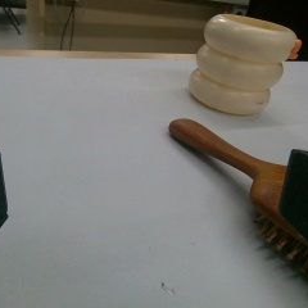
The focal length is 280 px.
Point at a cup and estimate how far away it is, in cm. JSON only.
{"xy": [243, 63], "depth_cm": 30.7}
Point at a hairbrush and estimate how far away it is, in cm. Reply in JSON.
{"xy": [238, 159], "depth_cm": 22.2}
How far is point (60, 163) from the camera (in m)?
0.223
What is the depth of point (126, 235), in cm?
17.5
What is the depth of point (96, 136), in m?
0.263
